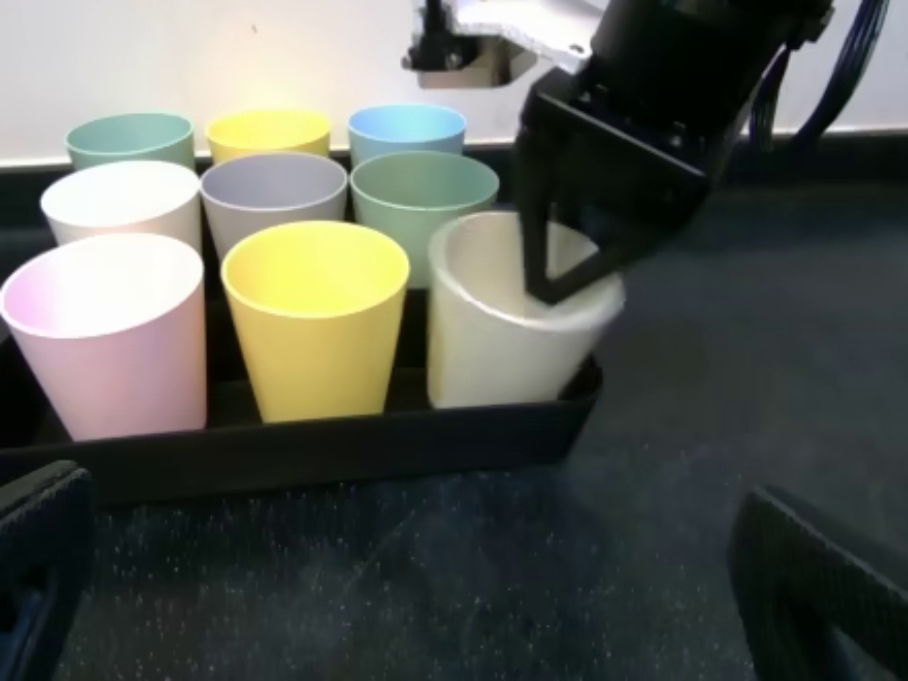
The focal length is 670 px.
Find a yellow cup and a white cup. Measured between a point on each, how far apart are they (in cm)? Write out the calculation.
Yellow cup: at (316, 320), depth ≈ 24.2 cm
White cup: at (494, 341), depth ≈ 26.1 cm
Offset in the image plane ≈ 6.8 cm
Depth offset = 26.1 − 24.2 = 1.9 cm
Distance = √(offset in the image plane² + depth offset²) = √(6.8² + 1.9²) = 7.1 cm
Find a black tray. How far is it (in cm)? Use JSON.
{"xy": [289, 452], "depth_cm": 27.0}
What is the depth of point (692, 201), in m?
0.21
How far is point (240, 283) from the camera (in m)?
0.29
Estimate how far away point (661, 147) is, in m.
0.21
